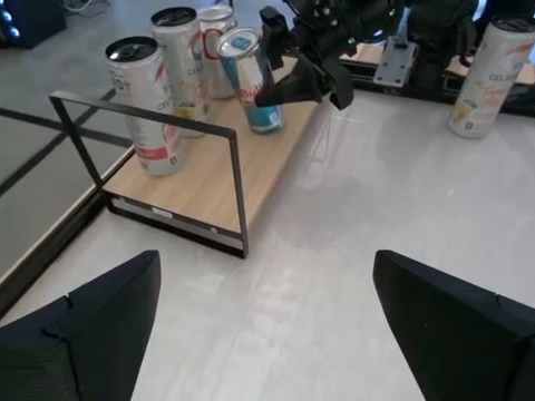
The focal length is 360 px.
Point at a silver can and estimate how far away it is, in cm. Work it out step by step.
Position in the image: (512, 37)
Opposite edges: (473, 65), (513, 85)
Size in pixels = √((513 − 473)² + (85 − 65)²) = 45 px
Real size ≈ 5.7 cm
Distance = focal length × real size / size in pixels = 360 × 5.7 / 45 = 45.6 cm
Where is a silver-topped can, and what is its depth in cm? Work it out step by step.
Position in the image: (244, 60)
Opposite edges: (235, 86), (271, 75)
Size in pixels = √((271 − 235)² + (86 − 75)²) = 38 px
Real size ≈ 4.6 cm
Distance = focal length × real size / size in pixels = 360 × 4.6 / 38 = 43.6 cm
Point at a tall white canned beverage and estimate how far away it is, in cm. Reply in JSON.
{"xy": [177, 26], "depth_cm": 40.0}
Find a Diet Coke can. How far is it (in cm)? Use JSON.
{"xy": [216, 18], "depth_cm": 48.8}
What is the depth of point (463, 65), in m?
0.578
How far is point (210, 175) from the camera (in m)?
0.462
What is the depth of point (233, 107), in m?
0.561
